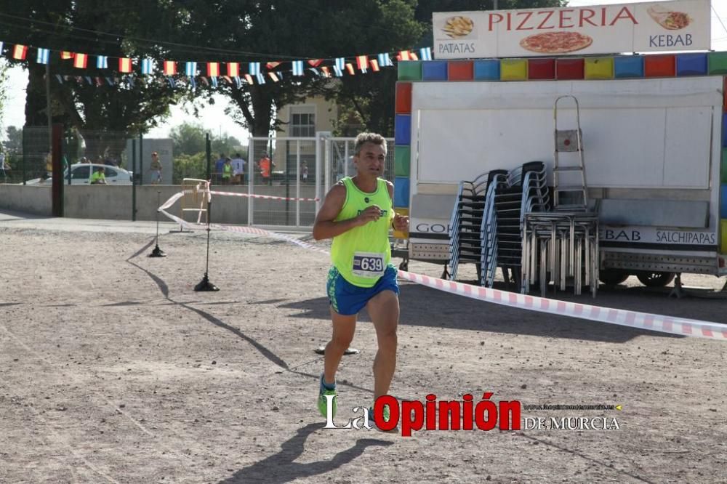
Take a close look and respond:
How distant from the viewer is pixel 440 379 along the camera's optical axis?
314 inches

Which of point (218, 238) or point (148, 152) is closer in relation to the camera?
point (218, 238)

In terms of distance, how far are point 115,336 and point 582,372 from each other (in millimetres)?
4227

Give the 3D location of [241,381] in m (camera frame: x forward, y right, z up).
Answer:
(7.84, -0.89, -1.01)

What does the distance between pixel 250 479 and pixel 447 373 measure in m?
3.11

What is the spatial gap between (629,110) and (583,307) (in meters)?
6.74

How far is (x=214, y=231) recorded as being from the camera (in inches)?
974

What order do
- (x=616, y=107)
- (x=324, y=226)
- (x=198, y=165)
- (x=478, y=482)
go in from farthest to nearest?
1. (x=198, y=165)
2. (x=616, y=107)
3. (x=324, y=226)
4. (x=478, y=482)

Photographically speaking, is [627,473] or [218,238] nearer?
[627,473]

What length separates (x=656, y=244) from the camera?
13.6 m

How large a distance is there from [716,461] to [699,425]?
35.1 inches

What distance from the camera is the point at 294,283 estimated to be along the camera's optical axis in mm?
14773

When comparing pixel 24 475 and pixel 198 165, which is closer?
pixel 24 475

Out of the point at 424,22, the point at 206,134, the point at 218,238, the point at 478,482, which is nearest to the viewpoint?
the point at 478,482

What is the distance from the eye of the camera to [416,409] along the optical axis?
6691 mm

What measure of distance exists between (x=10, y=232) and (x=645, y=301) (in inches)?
574

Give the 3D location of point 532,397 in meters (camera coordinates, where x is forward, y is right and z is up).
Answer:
(7.37, 1.15, -1.06)

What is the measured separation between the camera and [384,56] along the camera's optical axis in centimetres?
3058

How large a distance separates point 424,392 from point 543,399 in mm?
814

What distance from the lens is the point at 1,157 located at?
34.0m

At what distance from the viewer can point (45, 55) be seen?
28.3 m

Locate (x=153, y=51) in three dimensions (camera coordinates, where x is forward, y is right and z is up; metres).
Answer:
(44.00, -8.51, 7.71)

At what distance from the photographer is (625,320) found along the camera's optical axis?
709 centimetres
